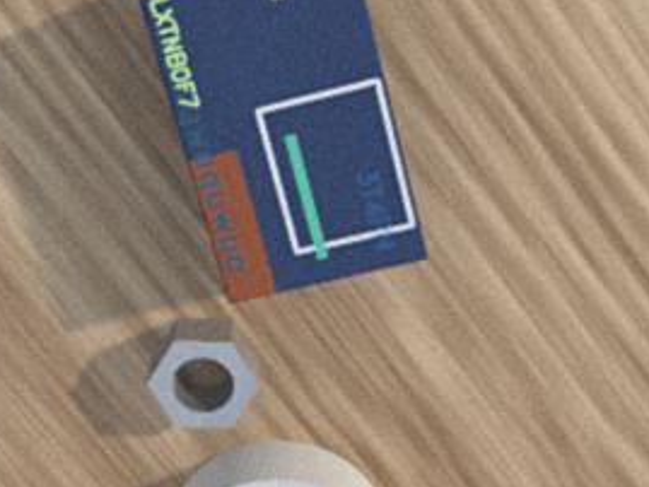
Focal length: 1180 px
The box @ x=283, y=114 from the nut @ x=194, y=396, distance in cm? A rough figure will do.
about 9 centimetres
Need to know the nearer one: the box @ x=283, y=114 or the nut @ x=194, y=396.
the box
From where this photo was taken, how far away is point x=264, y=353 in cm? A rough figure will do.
about 33 centimetres
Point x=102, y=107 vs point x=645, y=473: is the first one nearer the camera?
yes
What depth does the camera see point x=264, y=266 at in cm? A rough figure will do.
about 29 centimetres
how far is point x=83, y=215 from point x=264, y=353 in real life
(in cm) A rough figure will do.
about 6 centimetres
